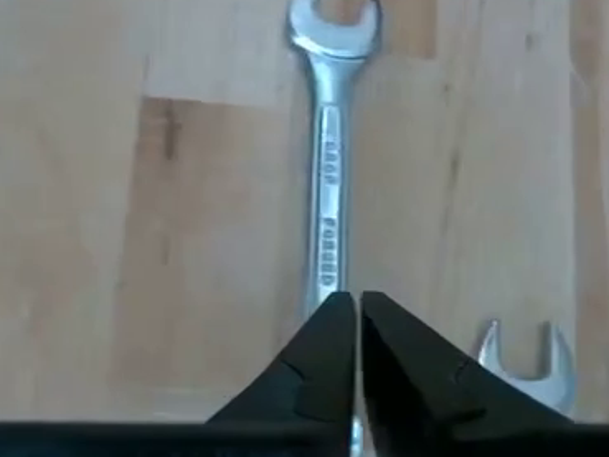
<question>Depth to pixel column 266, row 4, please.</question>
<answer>Estimated at 16.3 cm.</answer>
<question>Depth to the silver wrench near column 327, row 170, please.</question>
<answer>Estimated at 15.5 cm.</answer>
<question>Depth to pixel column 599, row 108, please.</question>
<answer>Estimated at 16.6 cm.</answer>
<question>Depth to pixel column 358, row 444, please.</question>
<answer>Estimated at 14.4 cm.</answer>
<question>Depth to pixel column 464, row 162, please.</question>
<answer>Estimated at 15.9 cm.</answer>
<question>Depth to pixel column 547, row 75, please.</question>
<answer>Estimated at 16.6 cm.</answer>
